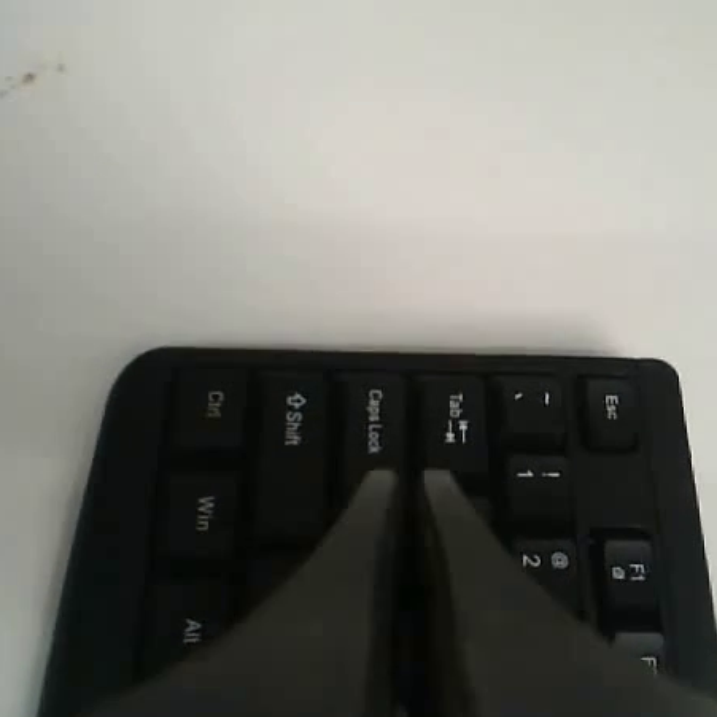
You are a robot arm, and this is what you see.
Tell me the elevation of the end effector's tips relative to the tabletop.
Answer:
I'd estimate 6.8 centimeters.
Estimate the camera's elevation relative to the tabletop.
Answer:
It's 19.1 centimeters up.
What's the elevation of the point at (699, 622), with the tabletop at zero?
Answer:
It's 1.9 centimeters up.
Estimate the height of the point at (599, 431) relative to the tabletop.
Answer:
It's 2.1 centimeters up.
